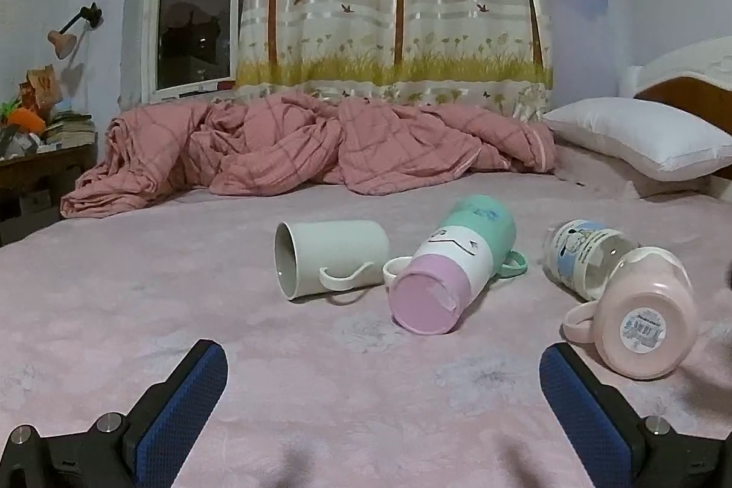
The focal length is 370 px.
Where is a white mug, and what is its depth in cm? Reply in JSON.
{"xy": [331, 259], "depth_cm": 36.8}
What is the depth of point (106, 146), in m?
0.856
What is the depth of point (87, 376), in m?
0.218
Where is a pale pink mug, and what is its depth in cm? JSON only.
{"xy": [645, 313], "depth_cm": 20.1}
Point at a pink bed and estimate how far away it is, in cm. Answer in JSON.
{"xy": [81, 346], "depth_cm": 25.5}
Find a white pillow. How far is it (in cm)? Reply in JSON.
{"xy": [645, 138], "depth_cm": 74.2}
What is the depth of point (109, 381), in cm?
21.7
